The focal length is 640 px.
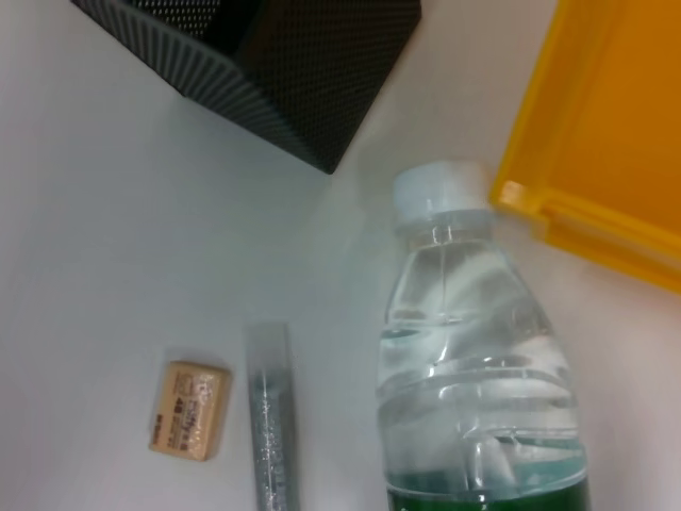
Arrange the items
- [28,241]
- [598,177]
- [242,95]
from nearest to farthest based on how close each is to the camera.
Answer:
[242,95], [598,177], [28,241]

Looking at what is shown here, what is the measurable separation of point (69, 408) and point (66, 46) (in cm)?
14.6

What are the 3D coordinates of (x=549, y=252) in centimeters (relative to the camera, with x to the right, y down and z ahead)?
(7.2, -0.2, 23.0)

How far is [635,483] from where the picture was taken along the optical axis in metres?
0.22

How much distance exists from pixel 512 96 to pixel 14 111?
0.20 m

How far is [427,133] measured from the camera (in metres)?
0.24

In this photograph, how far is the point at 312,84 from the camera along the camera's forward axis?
0.598 ft

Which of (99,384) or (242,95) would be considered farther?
(99,384)

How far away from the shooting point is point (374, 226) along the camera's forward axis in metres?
0.24

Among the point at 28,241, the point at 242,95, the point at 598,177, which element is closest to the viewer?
the point at 242,95

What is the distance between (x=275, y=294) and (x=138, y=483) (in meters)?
0.09

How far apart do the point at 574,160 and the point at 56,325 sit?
205 millimetres

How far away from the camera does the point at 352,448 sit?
232mm

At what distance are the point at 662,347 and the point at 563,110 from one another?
0.09 metres

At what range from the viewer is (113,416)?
0.25 metres

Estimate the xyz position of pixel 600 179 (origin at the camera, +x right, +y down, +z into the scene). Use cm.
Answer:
(8.8, -2.7, 22.7)

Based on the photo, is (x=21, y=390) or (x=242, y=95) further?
(x=21, y=390)

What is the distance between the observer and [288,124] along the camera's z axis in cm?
18.5

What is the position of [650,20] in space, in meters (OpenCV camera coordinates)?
(0.107, -0.084, 0.230)

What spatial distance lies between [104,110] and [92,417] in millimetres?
122

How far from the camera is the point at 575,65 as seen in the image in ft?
0.74

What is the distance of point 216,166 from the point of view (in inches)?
9.93

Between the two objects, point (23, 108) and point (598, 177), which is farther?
point (23, 108)
